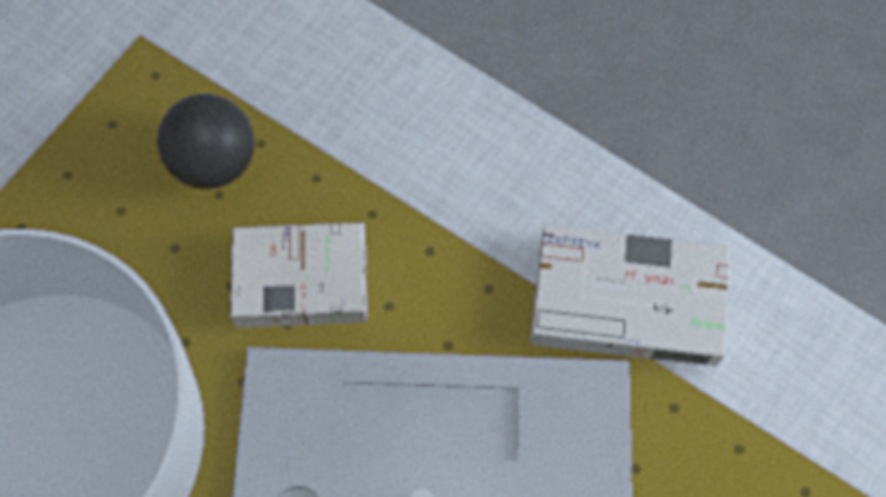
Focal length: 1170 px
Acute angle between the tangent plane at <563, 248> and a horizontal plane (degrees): 0
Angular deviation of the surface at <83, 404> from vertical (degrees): 90
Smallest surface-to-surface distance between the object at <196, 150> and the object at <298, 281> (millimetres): 27
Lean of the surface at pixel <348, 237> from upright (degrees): 90
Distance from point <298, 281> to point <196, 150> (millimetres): 93
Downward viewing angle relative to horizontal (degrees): 68
